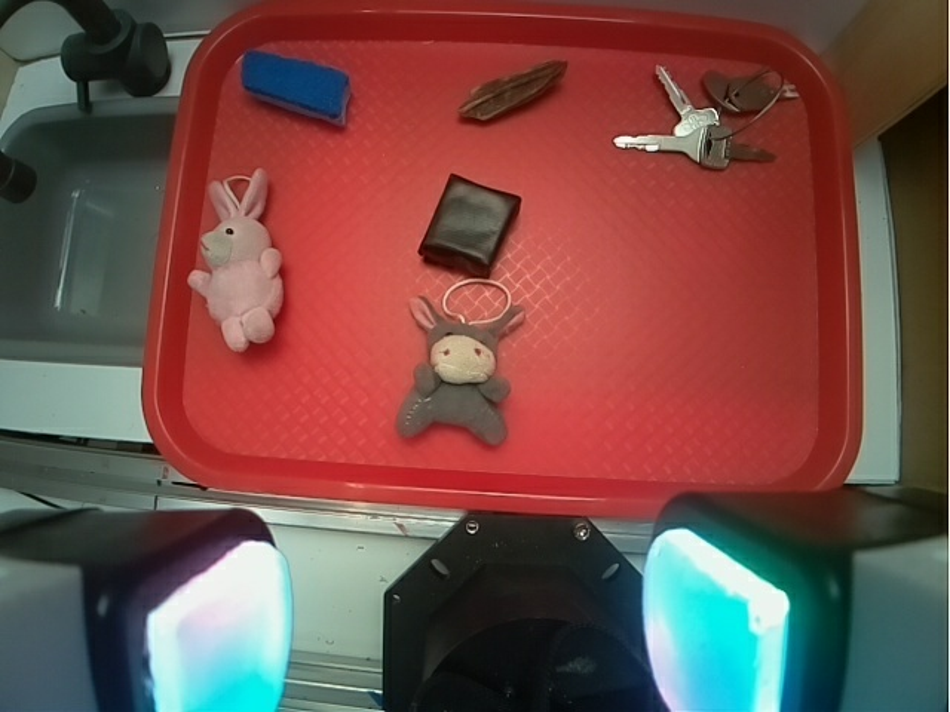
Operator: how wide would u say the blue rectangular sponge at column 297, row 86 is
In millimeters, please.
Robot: 32 mm
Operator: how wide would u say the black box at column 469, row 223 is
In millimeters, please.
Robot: 41 mm
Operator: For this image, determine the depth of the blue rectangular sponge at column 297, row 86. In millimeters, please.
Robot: 295 mm
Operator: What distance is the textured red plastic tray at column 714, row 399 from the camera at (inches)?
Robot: 11.1 in
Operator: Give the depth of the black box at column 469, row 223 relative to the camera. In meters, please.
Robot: 0.275 m
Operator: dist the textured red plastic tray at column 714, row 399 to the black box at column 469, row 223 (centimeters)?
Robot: 17.6 cm
